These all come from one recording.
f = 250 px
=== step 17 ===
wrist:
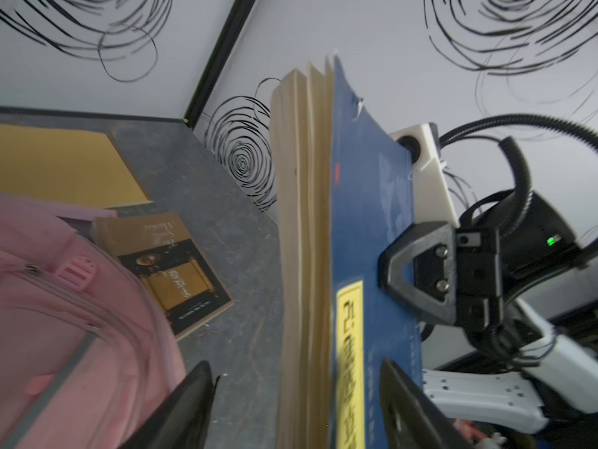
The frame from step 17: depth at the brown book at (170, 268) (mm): 421
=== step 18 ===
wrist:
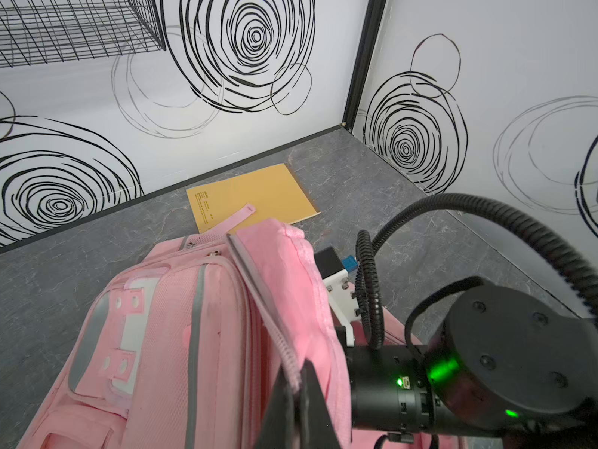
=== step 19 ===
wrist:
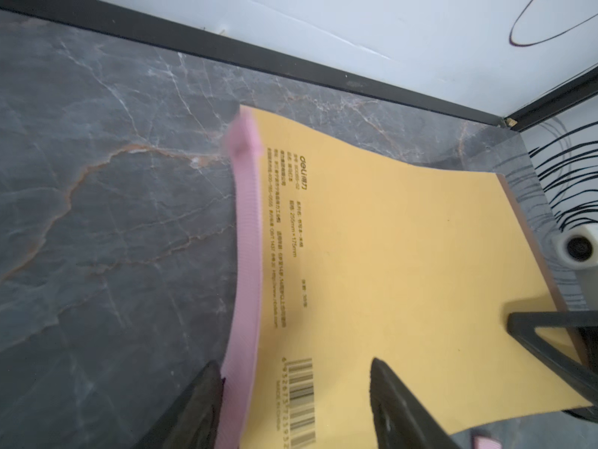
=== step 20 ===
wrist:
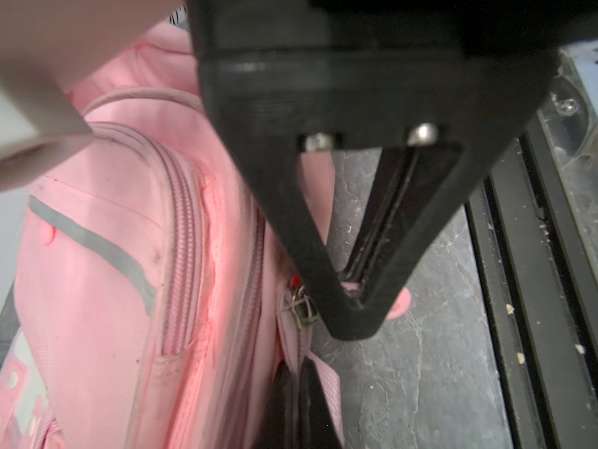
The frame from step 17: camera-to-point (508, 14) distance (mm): 475
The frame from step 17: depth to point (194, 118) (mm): 784
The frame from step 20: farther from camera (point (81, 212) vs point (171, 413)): point (81, 212)
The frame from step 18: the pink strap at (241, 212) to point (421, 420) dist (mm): 448
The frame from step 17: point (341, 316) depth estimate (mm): 100
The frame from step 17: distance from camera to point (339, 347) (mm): 98
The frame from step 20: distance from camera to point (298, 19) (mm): 37
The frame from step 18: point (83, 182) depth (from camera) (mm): 502
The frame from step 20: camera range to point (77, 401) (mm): 121
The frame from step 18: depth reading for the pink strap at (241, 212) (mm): 538
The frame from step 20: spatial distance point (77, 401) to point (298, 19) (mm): 175
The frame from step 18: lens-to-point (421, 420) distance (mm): 172
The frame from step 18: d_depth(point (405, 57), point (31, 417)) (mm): 293
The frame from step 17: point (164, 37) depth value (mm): 576
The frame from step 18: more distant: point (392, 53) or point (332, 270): point (392, 53)
